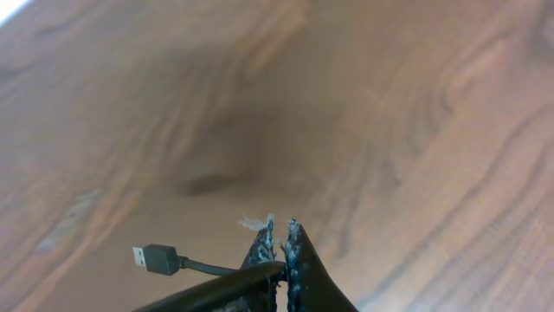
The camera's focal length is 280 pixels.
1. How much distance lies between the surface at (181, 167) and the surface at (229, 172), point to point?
Best guess: 5.1 centimetres.
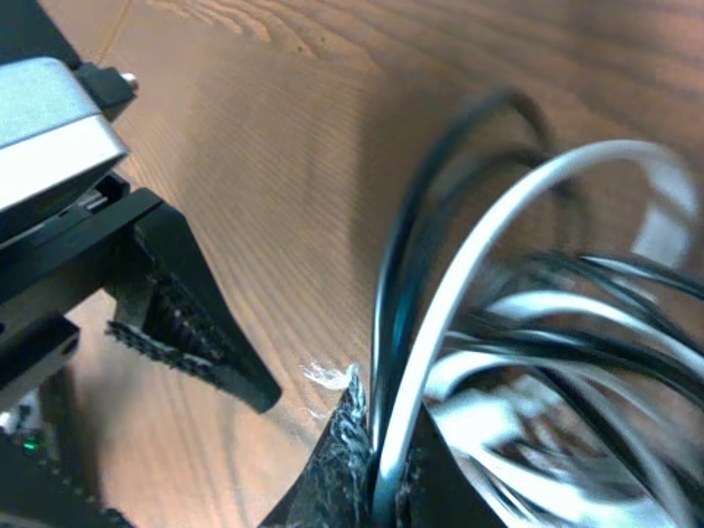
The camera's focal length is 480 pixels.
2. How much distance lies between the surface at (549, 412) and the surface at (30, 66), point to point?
Best guess: 17.8 centimetres.
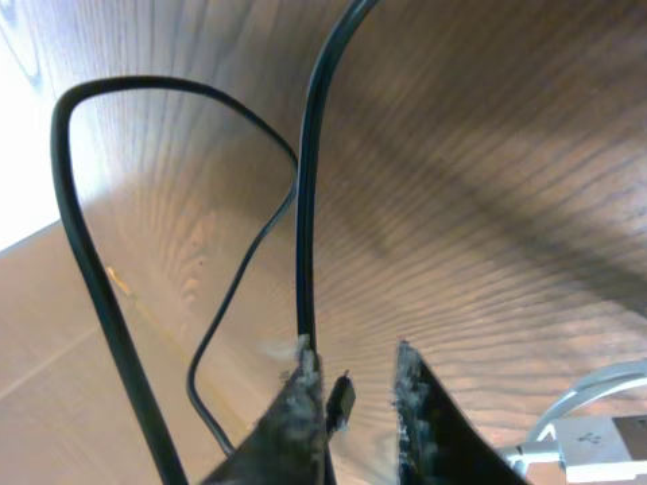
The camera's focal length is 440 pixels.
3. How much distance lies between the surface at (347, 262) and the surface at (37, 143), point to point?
Best guess: 60.1 centimetres.
